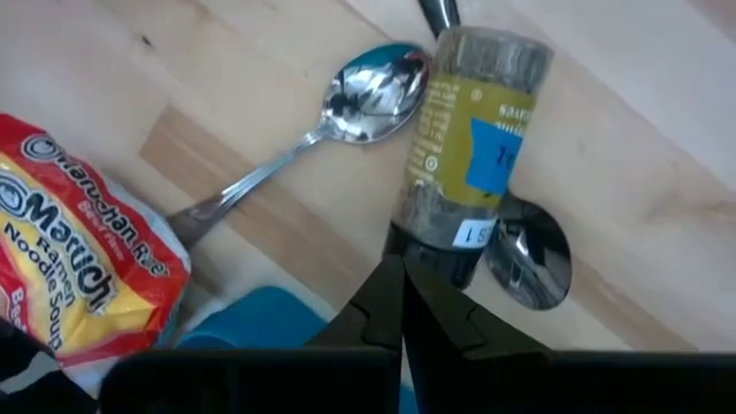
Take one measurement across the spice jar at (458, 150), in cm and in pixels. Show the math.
Actual span: about 4.0 cm
Edges: (415, 136), (512, 169)
Span in the image = sqrt((512 - 415)^2 + (169 - 136)^2) = 102 px
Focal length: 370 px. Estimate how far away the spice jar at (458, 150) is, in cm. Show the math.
Distance = focal length * actual span / span in the image = 370 * 4.0 / 102 = 14.5 cm
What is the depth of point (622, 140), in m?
0.176
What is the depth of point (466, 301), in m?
0.074
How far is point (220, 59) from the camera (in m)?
0.191
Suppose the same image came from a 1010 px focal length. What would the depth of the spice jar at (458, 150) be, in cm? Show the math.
Distance = focal length * actual span / span in the image = 1010 * 4.0 / 102 = 39.6 cm
